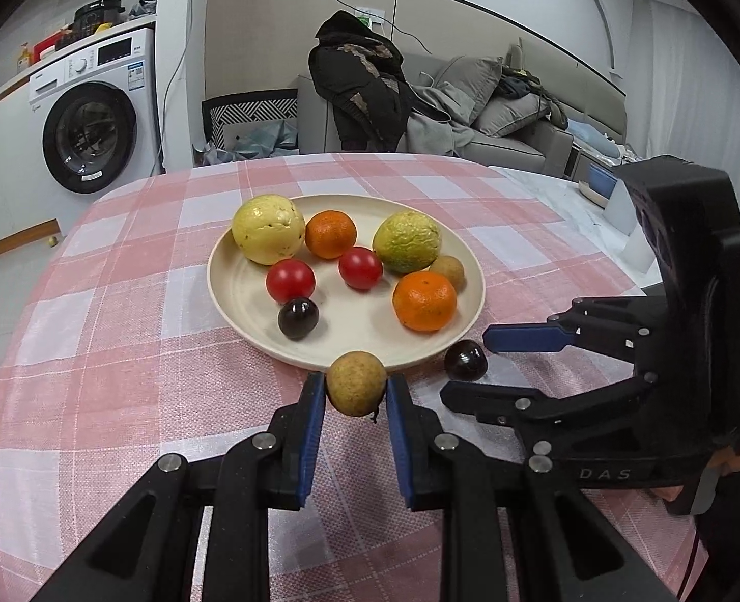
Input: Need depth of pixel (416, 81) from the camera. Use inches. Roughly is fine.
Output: Close to 68 inches.
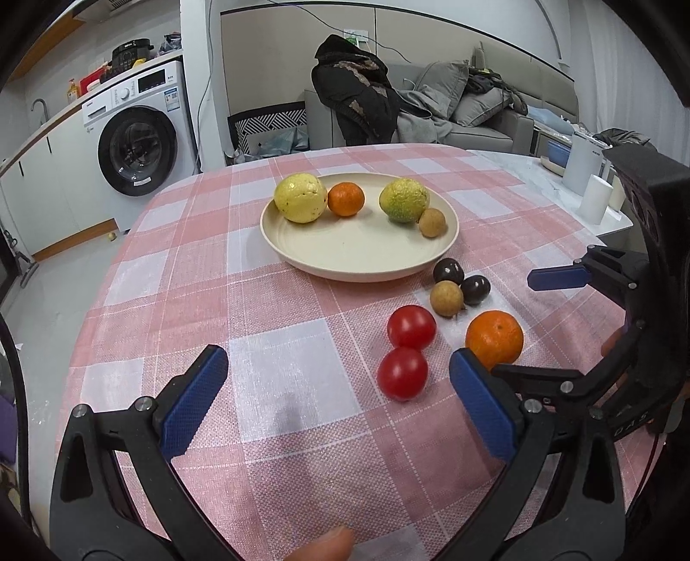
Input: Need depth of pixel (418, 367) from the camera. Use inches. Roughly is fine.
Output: Close to 6 inches.
